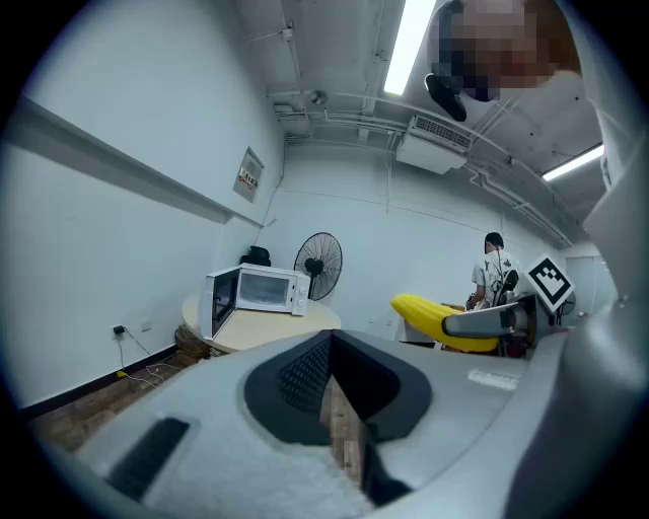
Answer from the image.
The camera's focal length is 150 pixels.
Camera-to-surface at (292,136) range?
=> Roughly 6.9 feet
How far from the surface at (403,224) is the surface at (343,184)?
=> Roughly 3.6 feet
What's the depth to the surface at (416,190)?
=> Roughly 7.1 feet
